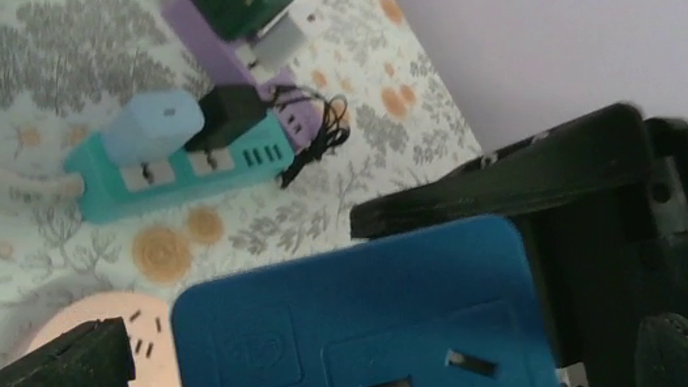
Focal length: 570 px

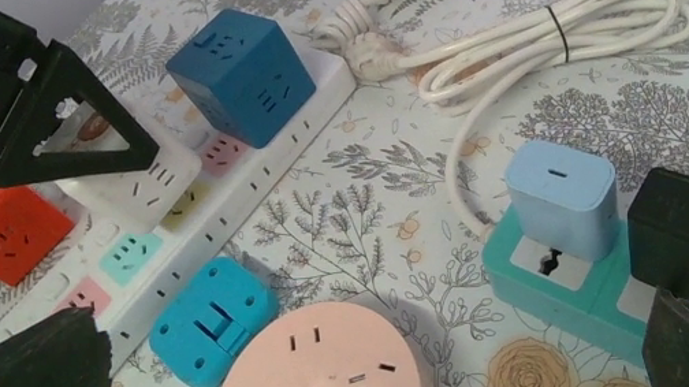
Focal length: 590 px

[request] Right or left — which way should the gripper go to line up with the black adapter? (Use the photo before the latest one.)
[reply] left
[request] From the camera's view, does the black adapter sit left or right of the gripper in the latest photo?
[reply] right
